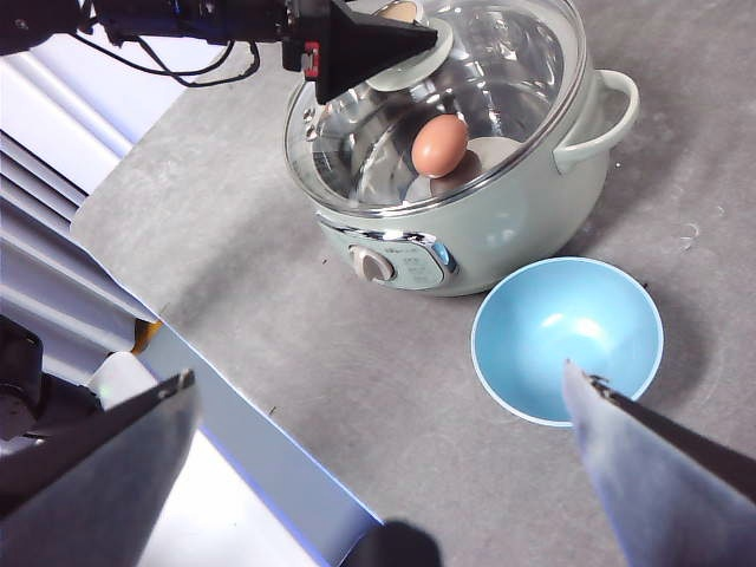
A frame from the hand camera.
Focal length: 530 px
sideways move needed to align with the blue bowl located at (567, 338)?
(1) left: 5 inches
(2) right: 5 inches
2
How far must the end effector move forward until its tips are level with the blue bowl located at (567, 338)?
(1) 30 inches
(2) 9 inches
(3) 17 inches
2
